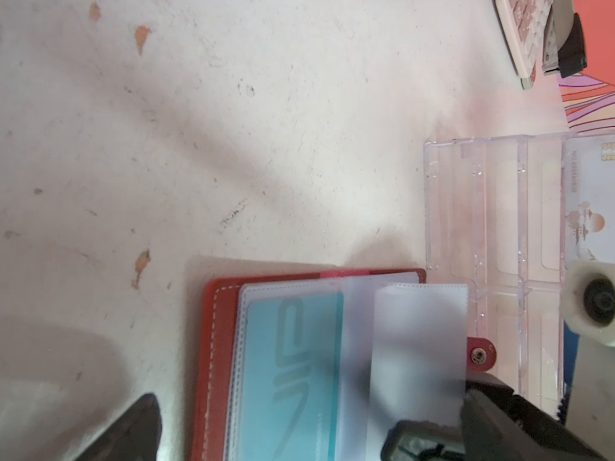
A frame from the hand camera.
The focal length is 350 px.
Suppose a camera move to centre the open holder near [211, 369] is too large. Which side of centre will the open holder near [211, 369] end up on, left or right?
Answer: right
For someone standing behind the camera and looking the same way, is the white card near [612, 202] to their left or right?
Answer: right
